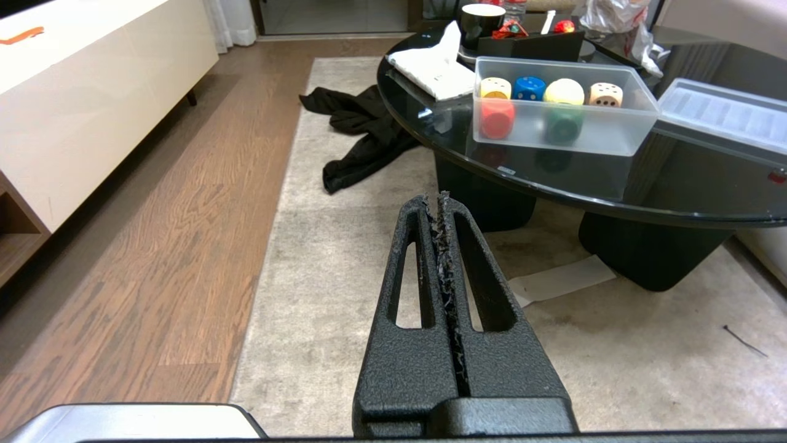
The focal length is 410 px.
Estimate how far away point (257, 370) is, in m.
0.78
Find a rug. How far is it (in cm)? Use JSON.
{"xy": [656, 371], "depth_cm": 77.8}
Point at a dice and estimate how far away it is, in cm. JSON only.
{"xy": [605, 91], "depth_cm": 64.6}
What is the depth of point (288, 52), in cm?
210.0
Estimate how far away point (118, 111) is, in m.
1.12
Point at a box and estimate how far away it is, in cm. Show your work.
Position in the image: (613, 128)
Opposite edges: (473, 99), (659, 114)
Size in pixels = √((659 - 473)² + (114 - 99)²) = 187 px
True size ≈ 24.7 cm
Distance from the camera = focal length · true size / size in pixels = 410 · 24.7 / 187 = 54.2 cm
